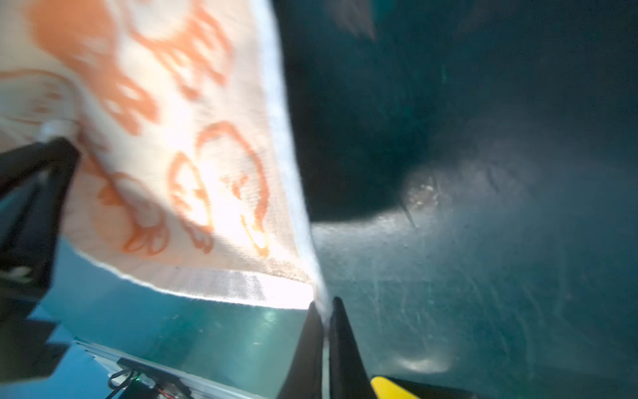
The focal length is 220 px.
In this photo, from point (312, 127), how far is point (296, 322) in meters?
0.147

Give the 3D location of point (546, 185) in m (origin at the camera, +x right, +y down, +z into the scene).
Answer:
(0.079, -0.001, 0.078)

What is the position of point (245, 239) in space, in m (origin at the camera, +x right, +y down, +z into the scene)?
(-0.044, 0.029, 0.131)

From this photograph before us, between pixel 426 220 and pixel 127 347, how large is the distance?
1.889 feet

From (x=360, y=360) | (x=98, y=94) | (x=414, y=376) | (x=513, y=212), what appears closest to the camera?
(x=360, y=360)

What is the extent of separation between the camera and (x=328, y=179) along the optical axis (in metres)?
0.104

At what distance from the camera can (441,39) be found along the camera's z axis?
0.225 feet

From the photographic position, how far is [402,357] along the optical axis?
153 millimetres

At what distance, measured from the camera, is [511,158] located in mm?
78

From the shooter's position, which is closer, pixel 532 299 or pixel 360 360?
pixel 360 360

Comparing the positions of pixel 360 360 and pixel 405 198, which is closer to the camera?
pixel 360 360

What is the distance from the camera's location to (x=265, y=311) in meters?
0.183

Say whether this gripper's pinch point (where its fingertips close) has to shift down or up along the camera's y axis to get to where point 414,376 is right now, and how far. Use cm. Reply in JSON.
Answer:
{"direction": "down", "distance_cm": 7.6}

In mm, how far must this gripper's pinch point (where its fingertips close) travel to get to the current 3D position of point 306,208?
47

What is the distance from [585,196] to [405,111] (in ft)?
0.218

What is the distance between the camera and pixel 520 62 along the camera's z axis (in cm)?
6.5

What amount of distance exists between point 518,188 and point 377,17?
0.245 ft

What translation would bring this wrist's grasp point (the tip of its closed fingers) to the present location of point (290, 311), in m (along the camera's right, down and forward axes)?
(-0.022, 0.038, 0.076)

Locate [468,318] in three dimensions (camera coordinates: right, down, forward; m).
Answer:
(0.078, 0.065, 0.118)

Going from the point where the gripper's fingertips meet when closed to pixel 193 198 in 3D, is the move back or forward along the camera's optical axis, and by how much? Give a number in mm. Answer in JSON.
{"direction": "forward", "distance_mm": 33}

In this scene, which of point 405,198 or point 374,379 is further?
point 374,379

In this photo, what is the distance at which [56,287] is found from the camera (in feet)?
1.189

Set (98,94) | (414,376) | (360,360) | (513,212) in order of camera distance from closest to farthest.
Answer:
(360,360) < (513,212) < (98,94) < (414,376)

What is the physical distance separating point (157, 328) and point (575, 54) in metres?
0.425

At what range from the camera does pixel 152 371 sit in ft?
1.386

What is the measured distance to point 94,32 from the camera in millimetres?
94

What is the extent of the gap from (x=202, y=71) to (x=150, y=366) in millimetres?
559
